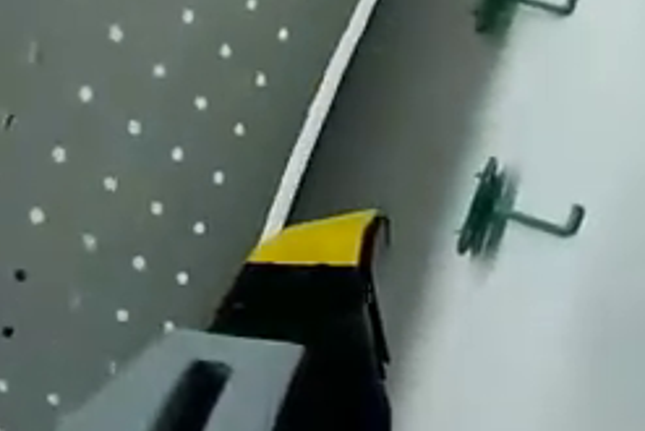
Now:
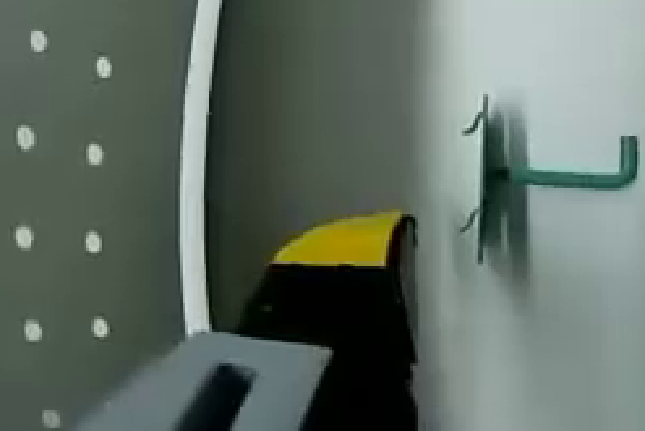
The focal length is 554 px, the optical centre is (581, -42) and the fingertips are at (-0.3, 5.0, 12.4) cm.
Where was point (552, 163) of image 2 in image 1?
[527, 210]
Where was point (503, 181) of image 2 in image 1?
[492, 216]
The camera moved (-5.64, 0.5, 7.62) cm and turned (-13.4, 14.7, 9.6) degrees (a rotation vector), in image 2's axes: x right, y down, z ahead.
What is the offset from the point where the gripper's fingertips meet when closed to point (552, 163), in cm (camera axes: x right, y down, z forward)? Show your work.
Match in image 1: (527, 210)
Lens distortion: large, but it mostly cancels out here
Without the rotation = (527, 210) rotated by (13.4, -14.7, -9.6) degrees = (419, 91)
Parallax in x = 419 - 552 = -133 px
Pixels from centre = 419 - 581 = -162 px
Depth = (focal length * move right - pixels from centre * move ahead) / parallax = (554 * (-5.64) - (-162) * 7.62) / (-133) = (-3124.56 - (-1234.44)) / (-133) = -1890.12 / (-133) = 14.2 cm
Right of the camera ≈ -0.8 cm
Down from the camera ≈ 5.5 cm
From the fingertips = (right, down, depth) - fingertips = (-0.8, 5.5, 14.2) - (-0.3, 5.0, 12.4) = (-0.5, 0.5, 1.8) cm
Would the fingertips close on that exact spot? no
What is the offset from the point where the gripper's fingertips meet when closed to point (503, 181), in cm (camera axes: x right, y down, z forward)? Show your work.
Match in image 1: (492, 216)
Lens distortion: large, but it mostly cancels out here
Without the rotation = (492, 216) rotated by (13.4, -14.7, -9.6) degrees = (385, 105)
Parallax in x = 385 - 503 = -118 px
Pixels from centre = 385 - 581 = -196 px
Depth = (focal length * move right - pixels from centre * move ahead) / parallax = (554 * (-5.64) - (-196) * 7.62) / (-118) = (-3124.56 - (-1493.52)) / (-118) = -1631.04 / (-118) = 13.8 cm
Right of the camera ≈ -2.1 cm
Down from the camera ≈ 5.9 cm
From the fingertips = (right, down, depth) - fingertips = (-2.1, 5.9, 13.8) - (-0.3, 5.0, 12.4) = (-1.8, 0.9, 1.4) cm
Would the fingertips close on that exact spot? maybe
